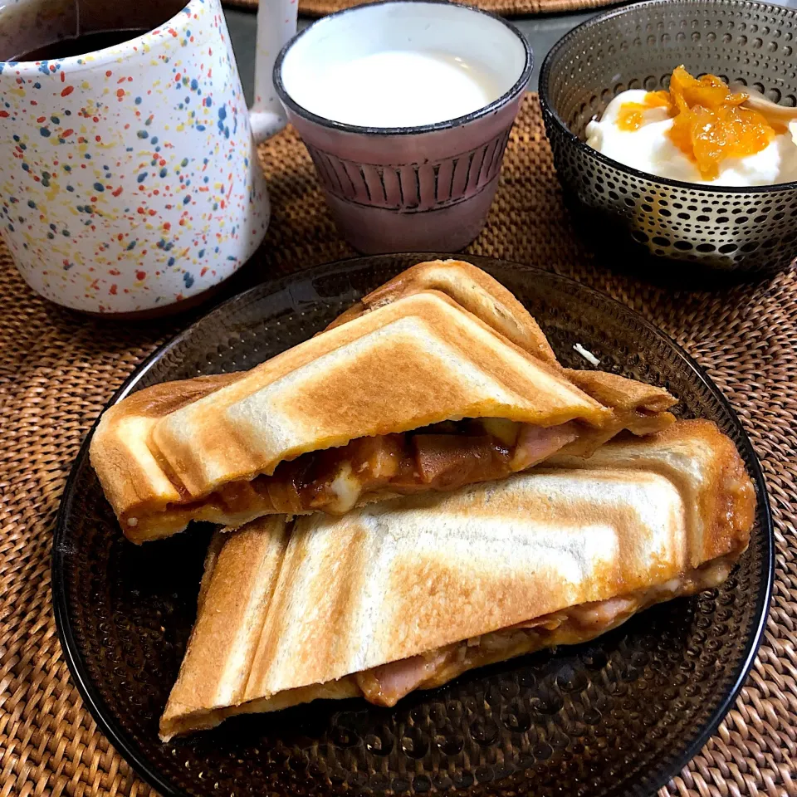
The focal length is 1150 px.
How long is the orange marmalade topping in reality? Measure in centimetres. 5.2
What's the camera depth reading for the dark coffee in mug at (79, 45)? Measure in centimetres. 35.8
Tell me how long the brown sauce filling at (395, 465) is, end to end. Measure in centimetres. 11.5
